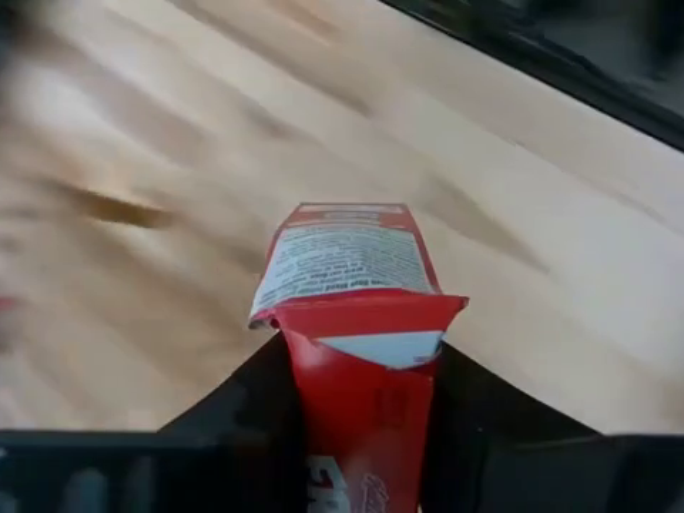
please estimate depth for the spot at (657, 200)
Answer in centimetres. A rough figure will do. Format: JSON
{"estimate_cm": 34}
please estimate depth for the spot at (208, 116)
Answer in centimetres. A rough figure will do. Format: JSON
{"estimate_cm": 42}
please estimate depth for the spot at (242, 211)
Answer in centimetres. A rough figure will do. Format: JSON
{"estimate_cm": 40}
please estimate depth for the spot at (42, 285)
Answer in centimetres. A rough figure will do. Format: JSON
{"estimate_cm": 45}
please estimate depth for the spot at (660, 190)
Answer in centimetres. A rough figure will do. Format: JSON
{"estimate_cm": 34}
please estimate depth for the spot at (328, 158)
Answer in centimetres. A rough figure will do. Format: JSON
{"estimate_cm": 39}
